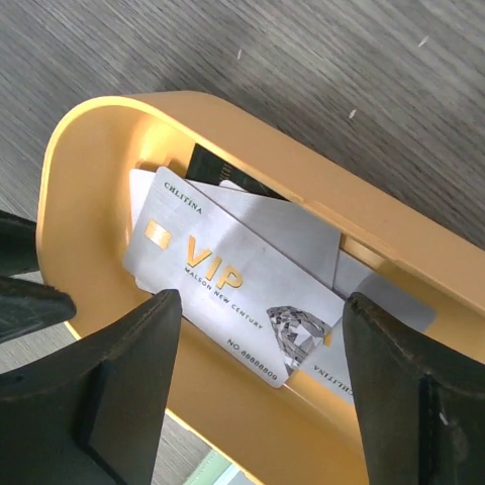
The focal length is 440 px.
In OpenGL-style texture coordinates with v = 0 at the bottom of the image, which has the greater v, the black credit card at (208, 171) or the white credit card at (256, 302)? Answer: the black credit card
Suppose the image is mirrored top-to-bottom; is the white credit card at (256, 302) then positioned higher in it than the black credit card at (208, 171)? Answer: yes
